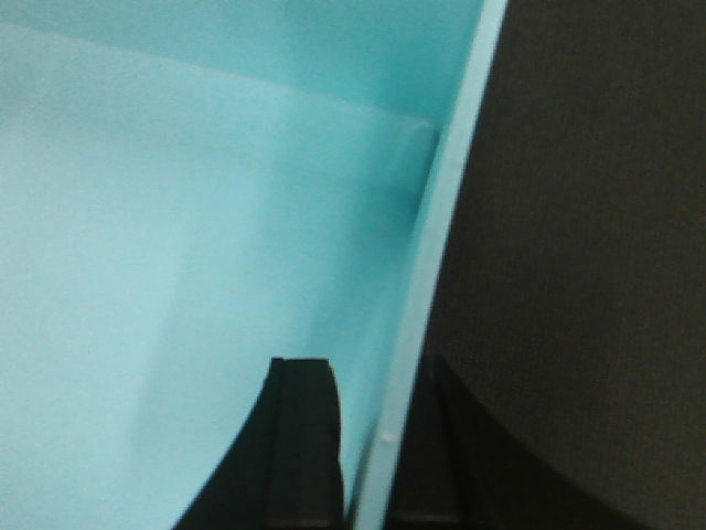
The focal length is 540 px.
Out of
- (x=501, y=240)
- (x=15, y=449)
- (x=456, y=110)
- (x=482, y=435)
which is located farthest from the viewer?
(x=501, y=240)

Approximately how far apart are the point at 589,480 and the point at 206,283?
161mm

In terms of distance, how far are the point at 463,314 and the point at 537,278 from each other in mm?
34

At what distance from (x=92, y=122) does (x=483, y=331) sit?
17.3 centimetres

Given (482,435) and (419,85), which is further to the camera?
(419,85)

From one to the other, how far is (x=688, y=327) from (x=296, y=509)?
0.20 m

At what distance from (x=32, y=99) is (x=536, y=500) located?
0.723 ft

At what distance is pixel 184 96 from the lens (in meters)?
0.21

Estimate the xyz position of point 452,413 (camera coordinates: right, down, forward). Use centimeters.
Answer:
(1.7, 2.7, 9.0)

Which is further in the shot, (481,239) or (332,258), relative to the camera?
(481,239)

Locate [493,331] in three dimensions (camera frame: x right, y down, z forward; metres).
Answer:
(0.058, 0.033, 0.223)

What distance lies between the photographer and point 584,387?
0.21 meters

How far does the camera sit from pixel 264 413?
0.304 feet

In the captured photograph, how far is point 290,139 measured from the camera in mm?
209

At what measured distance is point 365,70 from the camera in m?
0.20

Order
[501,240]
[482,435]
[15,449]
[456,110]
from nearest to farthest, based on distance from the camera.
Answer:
[482,435]
[456,110]
[15,449]
[501,240]

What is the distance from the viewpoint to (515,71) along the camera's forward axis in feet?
0.81

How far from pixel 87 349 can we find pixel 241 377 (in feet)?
0.18

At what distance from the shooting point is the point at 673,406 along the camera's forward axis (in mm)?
210

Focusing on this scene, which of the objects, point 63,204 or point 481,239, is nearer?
point 63,204

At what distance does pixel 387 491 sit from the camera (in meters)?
0.08

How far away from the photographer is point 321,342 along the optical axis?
0.656 ft

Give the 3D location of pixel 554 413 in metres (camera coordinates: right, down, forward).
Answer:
(0.079, 0.064, 0.214)
